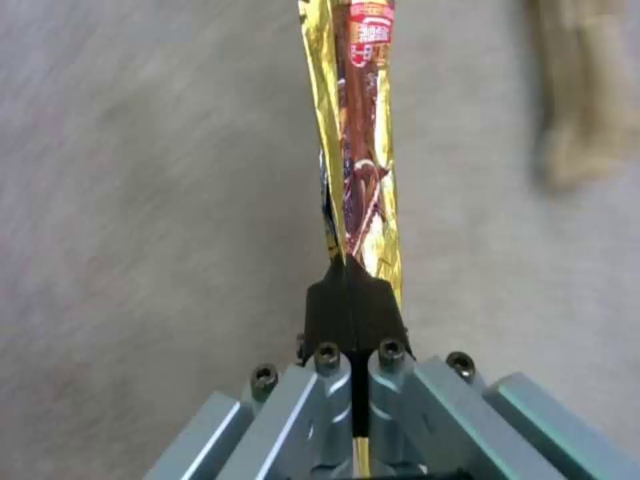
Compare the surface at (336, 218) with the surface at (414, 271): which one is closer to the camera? surface at (336, 218)
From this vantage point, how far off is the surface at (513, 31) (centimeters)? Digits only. 31.8
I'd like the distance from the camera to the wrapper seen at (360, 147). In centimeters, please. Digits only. 13.7
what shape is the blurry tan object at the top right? It's elongated, running down from the top edge of the view.
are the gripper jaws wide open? no, they're closed
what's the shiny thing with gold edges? a food wrapper or packet
